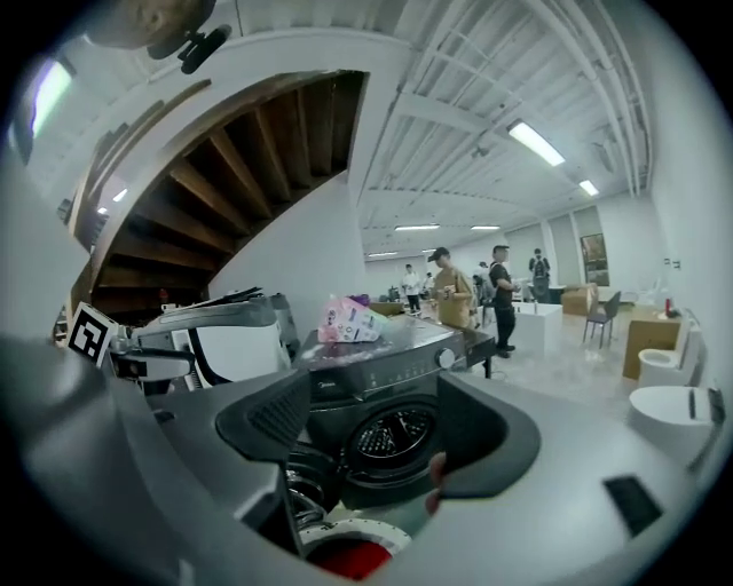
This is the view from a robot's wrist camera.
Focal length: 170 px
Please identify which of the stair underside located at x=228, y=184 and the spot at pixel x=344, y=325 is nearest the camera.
the spot at pixel x=344, y=325

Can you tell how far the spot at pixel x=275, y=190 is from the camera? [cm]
136.1 cm

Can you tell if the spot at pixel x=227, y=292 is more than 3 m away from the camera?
no

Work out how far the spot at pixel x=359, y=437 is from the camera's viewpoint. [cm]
47.5 cm

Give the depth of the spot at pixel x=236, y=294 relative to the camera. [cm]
67.6 cm

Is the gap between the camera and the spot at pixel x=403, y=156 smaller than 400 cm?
yes

